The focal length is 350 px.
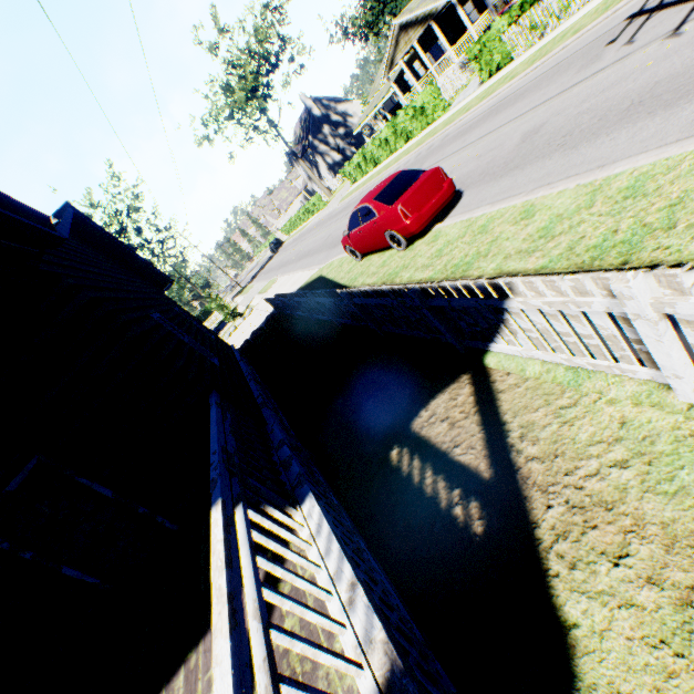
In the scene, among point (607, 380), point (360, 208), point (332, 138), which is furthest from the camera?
point (332, 138)

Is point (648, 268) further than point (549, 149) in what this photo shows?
No

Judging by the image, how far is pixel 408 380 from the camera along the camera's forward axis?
559cm

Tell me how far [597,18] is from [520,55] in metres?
5.84

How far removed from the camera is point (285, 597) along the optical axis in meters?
1.99

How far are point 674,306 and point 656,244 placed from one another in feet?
7.43

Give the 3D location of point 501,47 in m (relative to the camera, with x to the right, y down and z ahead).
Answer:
(7.15, -13.82, 16.47)

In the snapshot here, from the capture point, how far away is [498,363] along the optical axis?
14.3 ft

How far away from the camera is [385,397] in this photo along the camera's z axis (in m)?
5.73

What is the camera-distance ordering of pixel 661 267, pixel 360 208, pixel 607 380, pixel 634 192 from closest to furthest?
pixel 607 380 < pixel 661 267 < pixel 634 192 < pixel 360 208

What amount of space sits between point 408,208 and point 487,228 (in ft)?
7.94

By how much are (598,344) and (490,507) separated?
67.0 inches

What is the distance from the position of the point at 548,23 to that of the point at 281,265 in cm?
2569

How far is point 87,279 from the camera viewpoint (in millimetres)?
5445

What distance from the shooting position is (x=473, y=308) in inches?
153

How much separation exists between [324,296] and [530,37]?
1645 cm

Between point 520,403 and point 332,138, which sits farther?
point 332,138

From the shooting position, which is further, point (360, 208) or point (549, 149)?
point (360, 208)

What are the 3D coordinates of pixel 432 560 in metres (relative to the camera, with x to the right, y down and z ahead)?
(0.80, 2.01, 3.32)

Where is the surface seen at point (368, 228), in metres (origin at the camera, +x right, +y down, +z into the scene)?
(0.61, -3.40, 10.22)

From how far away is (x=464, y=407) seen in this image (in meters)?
4.32

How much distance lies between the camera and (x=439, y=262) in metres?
7.45

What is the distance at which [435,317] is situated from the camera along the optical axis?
4.62 meters
